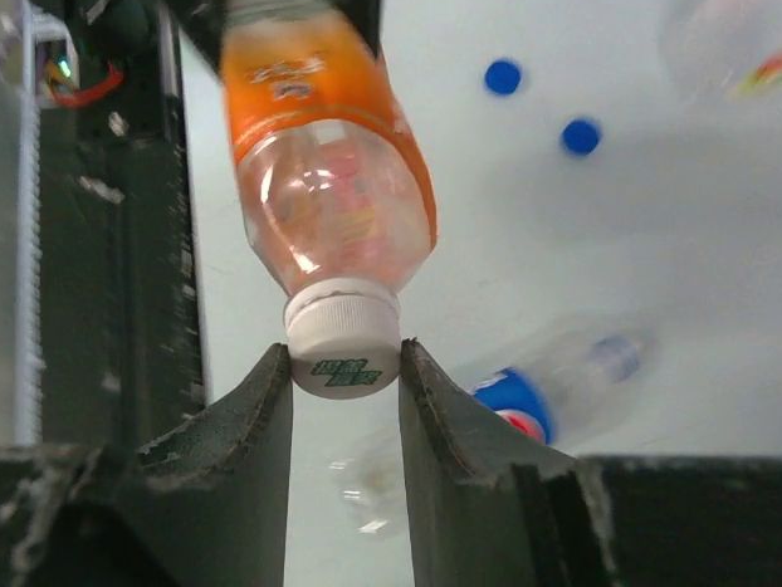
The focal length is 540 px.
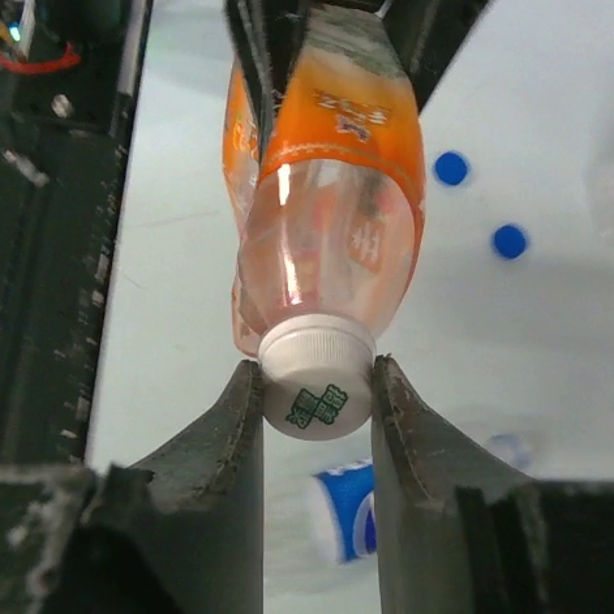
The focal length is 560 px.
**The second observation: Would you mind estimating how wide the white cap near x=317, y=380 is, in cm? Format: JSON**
{"estimate_cm": 2.4}

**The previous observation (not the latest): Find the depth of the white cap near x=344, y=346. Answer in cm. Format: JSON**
{"estimate_cm": 12.8}

